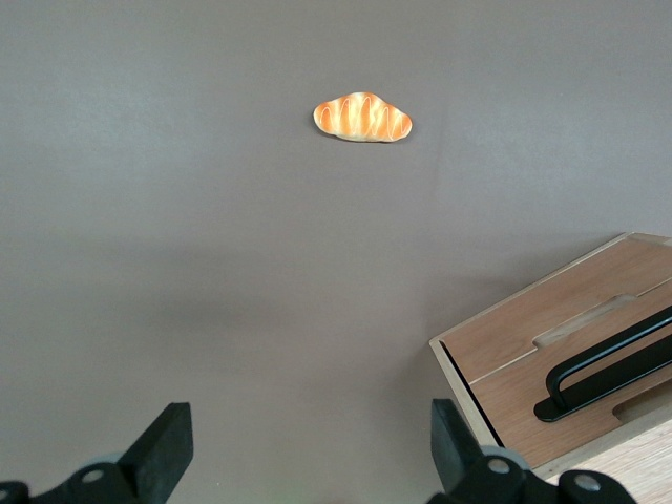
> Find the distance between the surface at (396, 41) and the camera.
55.7 centimeters
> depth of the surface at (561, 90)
56.2 centimeters
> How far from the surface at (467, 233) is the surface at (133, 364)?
56.0 centimeters
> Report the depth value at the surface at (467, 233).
59.9 centimeters
